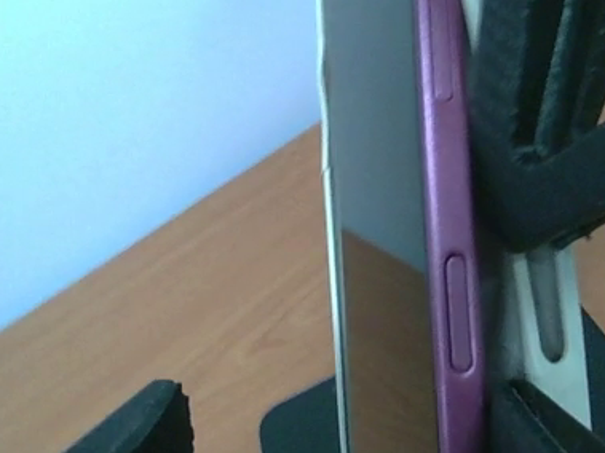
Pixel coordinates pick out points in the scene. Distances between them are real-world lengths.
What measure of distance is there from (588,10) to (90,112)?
1.436 feet

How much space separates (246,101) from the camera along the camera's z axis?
1.682ft

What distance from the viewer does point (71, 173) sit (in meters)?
0.48

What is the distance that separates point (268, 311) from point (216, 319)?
0.129 feet

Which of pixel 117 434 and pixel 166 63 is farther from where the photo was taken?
pixel 166 63

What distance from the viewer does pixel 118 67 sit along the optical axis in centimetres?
46.3

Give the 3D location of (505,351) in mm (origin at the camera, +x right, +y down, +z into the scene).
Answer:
(30, 18, 91)

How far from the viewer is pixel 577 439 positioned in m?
0.07

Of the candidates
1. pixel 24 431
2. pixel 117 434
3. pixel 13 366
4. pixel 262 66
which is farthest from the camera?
pixel 262 66

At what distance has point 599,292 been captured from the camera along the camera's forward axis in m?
0.29

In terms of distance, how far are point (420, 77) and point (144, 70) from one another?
414 millimetres

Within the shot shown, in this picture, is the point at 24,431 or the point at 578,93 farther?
the point at 24,431

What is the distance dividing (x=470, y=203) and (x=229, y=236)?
1.254ft

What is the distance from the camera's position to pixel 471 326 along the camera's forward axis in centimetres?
8.8

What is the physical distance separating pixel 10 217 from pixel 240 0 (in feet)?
0.79

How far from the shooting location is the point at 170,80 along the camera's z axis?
48.1 centimetres

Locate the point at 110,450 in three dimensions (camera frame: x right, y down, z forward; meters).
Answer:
(-0.021, 0.025, 0.071)

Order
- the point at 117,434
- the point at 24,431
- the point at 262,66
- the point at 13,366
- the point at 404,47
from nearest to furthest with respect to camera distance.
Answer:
1. the point at 117,434
2. the point at 404,47
3. the point at 24,431
4. the point at 13,366
5. the point at 262,66

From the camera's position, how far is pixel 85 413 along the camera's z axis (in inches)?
15.31

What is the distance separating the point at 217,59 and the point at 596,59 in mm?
428

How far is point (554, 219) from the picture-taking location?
0.280 ft

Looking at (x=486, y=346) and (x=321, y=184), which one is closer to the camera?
(x=486, y=346)

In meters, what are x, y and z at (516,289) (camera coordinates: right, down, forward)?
(0.031, 0.009, 0.091)
